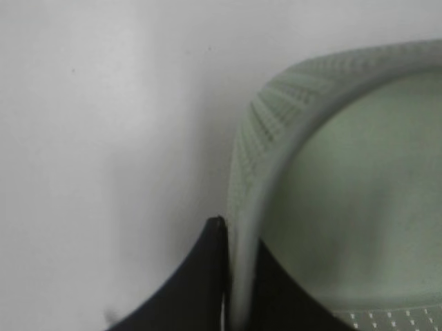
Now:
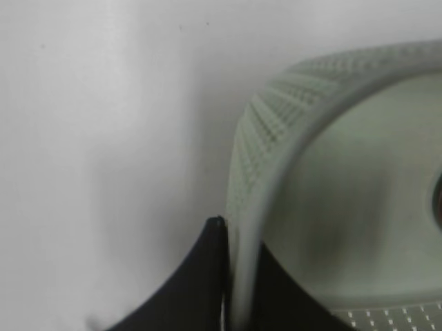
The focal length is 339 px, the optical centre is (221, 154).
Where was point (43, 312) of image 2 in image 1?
[68, 304]
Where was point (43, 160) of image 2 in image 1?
[71, 166]
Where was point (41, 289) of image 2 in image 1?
[66, 283]
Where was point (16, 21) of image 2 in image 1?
[51, 50]
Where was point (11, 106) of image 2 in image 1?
[45, 121]
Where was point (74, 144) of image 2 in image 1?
[98, 152]
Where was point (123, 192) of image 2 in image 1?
[139, 193]
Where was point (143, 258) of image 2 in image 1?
[157, 252]
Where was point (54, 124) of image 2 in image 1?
[81, 135]
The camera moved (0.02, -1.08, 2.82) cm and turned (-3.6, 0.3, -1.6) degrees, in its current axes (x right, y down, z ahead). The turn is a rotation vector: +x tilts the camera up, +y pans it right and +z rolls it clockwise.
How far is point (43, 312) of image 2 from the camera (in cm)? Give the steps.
In image 1: (68, 304)
Lens distortion: small
With the camera's turn undone = (68, 304) rotated by (3.6, -0.3, 1.6) degrees = (66, 275)
Parallax in y = 275 - 312 = -37 px
Pixels from centre = 275 - 154 = 121 px
Depth = (focal length * move down - pixels from centre * move ahead) / parallax = (339 * (-1.08) - 121 * 2.82) / (-37) = (-366.12 - 341.22) / (-37) = -707.34 / (-37) = 19.1 cm
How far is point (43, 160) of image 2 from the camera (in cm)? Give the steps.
In image 1: (71, 166)
Lens distortion: small
With the camera's turn undone = (71, 166) rotated by (3.6, -0.3, 1.6) degrees = (69, 140)
Parallax in x = 69 - 43 = 26 px
Pixels from centre = 69 - 221 = -152 px
Depth = (focal length * move right - pixels from centre * move ahead) / parallax = (339 * 0.02 - (-152) * 2.82) / 26 = (6.78 - (-428.64)) / 26 = 435.42 / 26 = 16.7 cm
